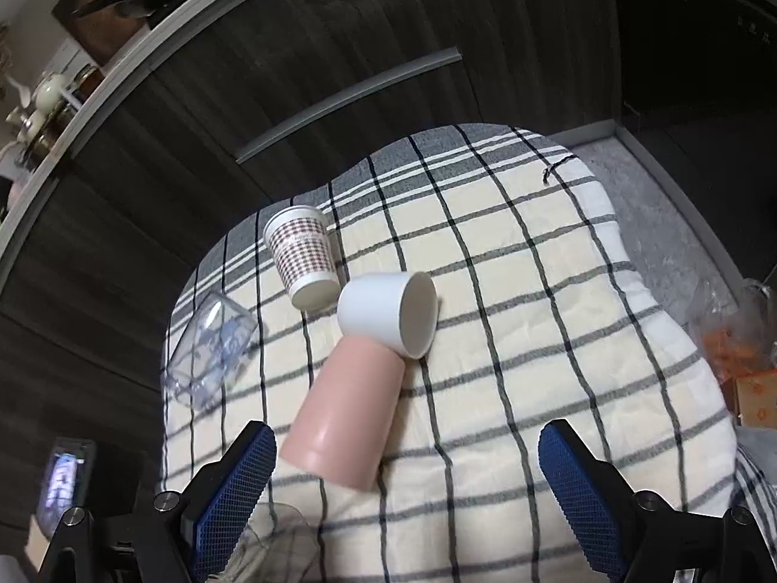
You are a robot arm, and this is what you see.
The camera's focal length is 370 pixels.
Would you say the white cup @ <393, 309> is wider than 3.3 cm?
yes

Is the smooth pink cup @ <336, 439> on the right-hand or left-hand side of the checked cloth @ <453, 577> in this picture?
left

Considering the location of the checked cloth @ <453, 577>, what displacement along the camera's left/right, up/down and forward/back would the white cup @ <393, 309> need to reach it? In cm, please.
4.4 cm to the right; 19.6 cm down; 4.0 cm back

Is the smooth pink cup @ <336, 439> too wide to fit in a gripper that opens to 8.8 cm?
no

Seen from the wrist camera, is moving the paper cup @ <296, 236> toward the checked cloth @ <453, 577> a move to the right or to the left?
right

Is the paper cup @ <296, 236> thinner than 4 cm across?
no

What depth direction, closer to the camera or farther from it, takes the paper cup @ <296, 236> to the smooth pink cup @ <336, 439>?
closer

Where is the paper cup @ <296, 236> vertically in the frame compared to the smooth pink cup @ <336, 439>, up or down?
up

